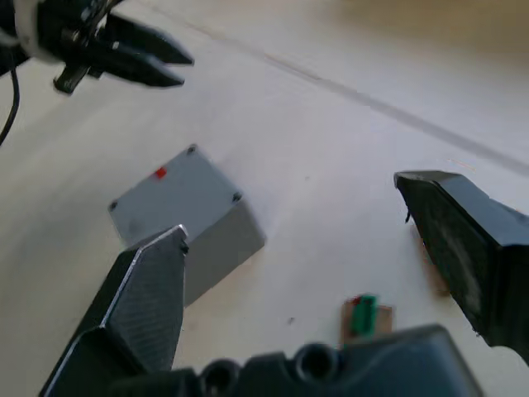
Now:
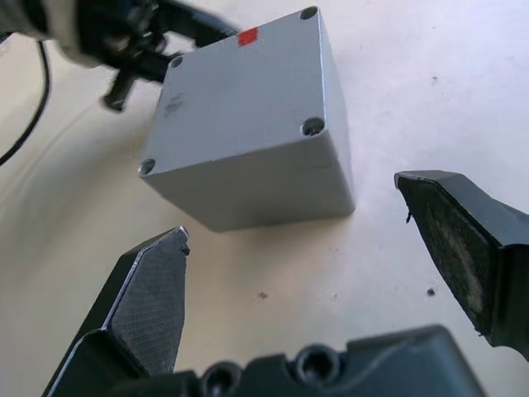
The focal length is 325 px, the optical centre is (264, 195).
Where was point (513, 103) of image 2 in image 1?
[327, 176]
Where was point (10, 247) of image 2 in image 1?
out of view
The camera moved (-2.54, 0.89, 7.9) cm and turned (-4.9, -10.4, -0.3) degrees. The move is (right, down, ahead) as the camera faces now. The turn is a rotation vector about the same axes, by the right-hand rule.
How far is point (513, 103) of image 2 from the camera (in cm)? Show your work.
Same point in image 1: (327, 176)
Lens distortion: small
Corrected for the turn = (327, 176) rotated by (4.9, 10.4, 0.3) degrees = (392, 147)
Shift in x = 392 − 513 = -121 px
Pixels from centre = 392 − 264 = 128 px
Depth = (focal length × move right − pixels from centre × move ahead) ÷ shift = (325 × (-2.54) − 128 × 7.9) ÷ (-121) = (-825.5 − 1011.2) ÷ (-121) = -1836.7 ÷ (-121) = 15.2 cm
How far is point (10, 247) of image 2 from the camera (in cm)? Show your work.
Same point in image 1: out of view, so can't triangulate
Depth by eye ≈ 23.5 cm
